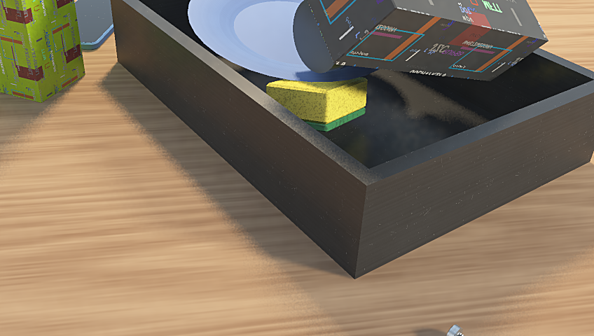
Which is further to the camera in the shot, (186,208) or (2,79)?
(2,79)

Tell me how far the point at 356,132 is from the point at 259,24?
144 millimetres

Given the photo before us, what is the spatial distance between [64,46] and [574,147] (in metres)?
0.453

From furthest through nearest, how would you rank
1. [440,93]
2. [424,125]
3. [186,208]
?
[440,93] → [424,125] → [186,208]

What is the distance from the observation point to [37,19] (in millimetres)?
565

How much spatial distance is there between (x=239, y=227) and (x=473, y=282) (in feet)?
0.536

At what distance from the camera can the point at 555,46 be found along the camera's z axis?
0.760 m

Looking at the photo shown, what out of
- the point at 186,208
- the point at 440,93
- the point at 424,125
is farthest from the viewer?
the point at 440,93

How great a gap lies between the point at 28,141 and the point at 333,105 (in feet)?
0.833

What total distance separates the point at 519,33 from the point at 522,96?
9.1cm

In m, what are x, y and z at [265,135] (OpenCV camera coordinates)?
(-0.022, -0.023, 0.466)

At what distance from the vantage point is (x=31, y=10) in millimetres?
556

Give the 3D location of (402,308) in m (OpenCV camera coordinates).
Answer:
(0.065, 0.087, 0.407)

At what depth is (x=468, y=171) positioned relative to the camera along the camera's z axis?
0.446 m

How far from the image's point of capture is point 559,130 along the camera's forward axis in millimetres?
496

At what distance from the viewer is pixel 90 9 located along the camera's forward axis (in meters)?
0.767

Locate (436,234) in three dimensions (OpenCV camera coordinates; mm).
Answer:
(98, 47, 461)

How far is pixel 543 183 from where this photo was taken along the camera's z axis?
1.719 ft

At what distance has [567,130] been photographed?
1.651ft

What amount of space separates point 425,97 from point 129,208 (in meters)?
0.307

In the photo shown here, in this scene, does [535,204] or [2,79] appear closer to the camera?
[535,204]

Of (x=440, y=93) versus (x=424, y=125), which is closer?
(x=424, y=125)

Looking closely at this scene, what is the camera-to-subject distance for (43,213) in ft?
1.533
